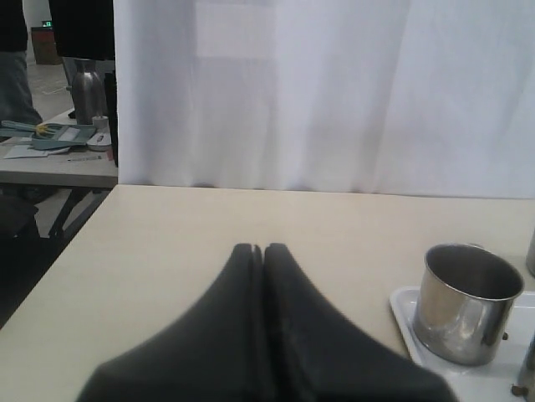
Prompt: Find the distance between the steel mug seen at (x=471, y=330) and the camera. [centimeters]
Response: 36.0 cm.

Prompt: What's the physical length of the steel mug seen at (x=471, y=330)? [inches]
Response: 4.3 in.

